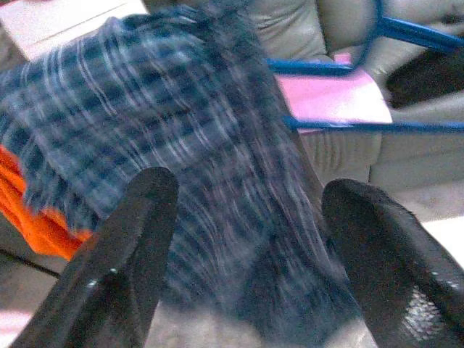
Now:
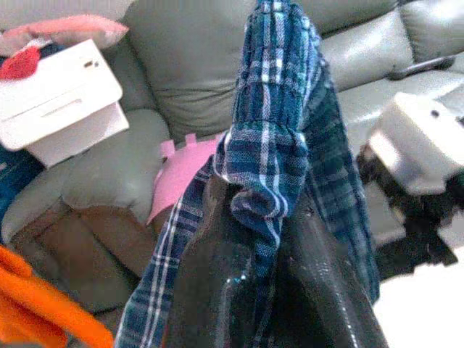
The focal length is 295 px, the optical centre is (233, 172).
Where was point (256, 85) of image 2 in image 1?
moved
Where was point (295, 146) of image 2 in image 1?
moved
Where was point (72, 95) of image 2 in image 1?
[98, 21]
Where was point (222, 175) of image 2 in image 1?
moved
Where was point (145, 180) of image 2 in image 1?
hidden
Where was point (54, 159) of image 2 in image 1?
hidden
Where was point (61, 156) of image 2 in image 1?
hidden
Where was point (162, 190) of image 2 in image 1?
hidden
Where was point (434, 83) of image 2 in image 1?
out of view
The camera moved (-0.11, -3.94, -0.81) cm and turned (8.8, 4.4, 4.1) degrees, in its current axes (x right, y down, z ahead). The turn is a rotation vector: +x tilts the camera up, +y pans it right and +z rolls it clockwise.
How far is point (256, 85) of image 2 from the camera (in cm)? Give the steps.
In image 1: it moved, so can't triangulate
Depth by eye ≈ 7.2 cm
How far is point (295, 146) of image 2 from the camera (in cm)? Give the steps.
In image 1: it moved, so can't triangulate
Depth by eye ≈ 6.8 cm
